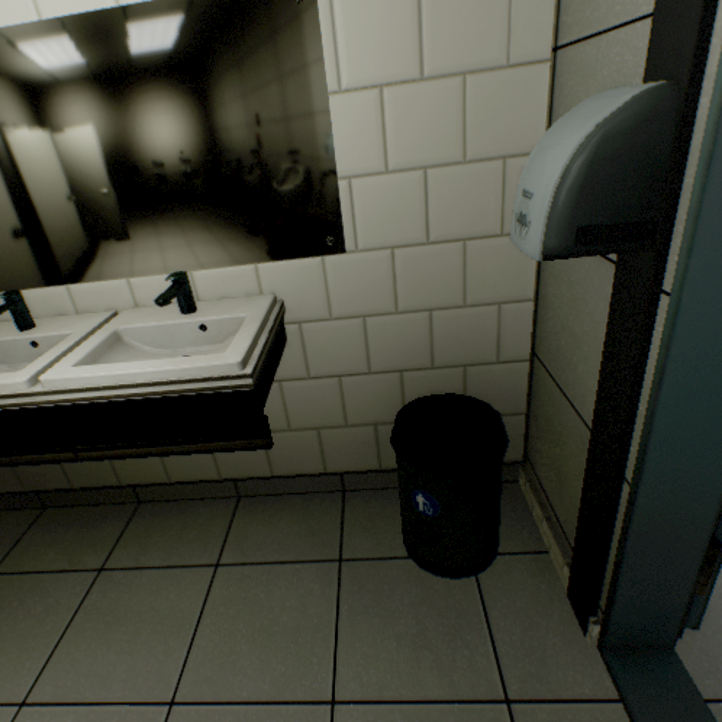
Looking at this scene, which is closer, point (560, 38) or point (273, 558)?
point (560, 38)

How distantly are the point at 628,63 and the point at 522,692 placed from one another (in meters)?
1.63

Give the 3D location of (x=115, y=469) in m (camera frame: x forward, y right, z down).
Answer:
(2.13, -1.17, 0.51)

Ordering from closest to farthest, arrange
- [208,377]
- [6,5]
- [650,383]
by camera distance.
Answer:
1. [650,383]
2. [208,377]
3. [6,5]

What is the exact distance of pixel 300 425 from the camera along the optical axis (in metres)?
2.01

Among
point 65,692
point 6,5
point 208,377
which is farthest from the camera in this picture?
point 65,692

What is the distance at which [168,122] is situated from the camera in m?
1.47

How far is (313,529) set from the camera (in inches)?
77.4

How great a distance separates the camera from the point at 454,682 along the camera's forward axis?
4.61 ft

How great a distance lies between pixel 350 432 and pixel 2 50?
5.87ft

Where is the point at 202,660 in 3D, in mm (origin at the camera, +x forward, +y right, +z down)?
(1507, -530, 991)

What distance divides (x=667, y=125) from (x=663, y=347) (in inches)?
16.5

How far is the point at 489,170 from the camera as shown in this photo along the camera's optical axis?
60.8 inches

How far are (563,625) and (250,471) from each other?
135 cm

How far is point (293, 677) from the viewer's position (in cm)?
144

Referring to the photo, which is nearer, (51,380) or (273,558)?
(51,380)

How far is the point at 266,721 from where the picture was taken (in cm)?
134

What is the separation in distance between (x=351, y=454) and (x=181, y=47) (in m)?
1.62

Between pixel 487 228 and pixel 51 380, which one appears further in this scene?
pixel 487 228

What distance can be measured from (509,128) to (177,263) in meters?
1.22

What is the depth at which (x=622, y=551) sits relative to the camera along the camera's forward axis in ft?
4.09

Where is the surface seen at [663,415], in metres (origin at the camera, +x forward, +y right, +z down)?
(1.05, 0.65, 0.12)

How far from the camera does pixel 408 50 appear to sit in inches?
54.6
